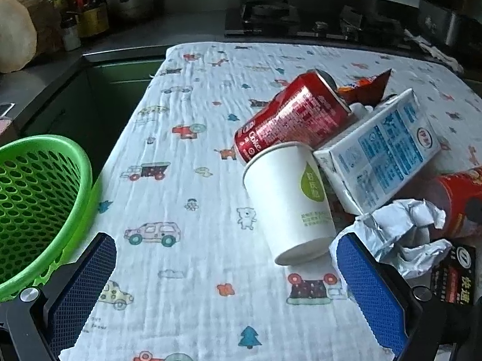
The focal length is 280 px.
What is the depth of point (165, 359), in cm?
15.6
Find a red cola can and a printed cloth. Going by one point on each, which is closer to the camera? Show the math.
Red cola can: pixel (293, 120), depth: about 23.4 cm
Printed cloth: pixel (190, 120), depth: about 38.4 cm
Compare the depths: 23.4 < 38.4
Closer to the camera: red cola can
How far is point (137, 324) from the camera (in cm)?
17.7
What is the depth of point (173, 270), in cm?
21.5
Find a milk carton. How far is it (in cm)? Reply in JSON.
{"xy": [382, 151], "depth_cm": 19.5}
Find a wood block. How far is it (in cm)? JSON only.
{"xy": [6, 26], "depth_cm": 58.2}
